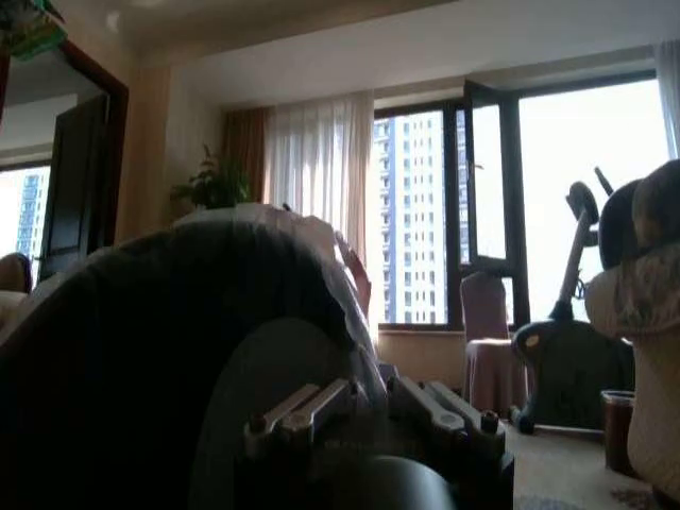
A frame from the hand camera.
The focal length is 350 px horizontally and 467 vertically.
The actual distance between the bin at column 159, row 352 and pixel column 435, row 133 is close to 3.77 metres.
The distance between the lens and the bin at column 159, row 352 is 0.19 metres.
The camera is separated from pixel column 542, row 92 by 3.42 metres.
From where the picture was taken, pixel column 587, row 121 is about 3.29 metres away.
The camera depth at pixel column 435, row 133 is 3.64 metres.
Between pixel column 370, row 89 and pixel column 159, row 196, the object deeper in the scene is pixel column 370, row 89.
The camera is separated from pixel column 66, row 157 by 3.14 metres.
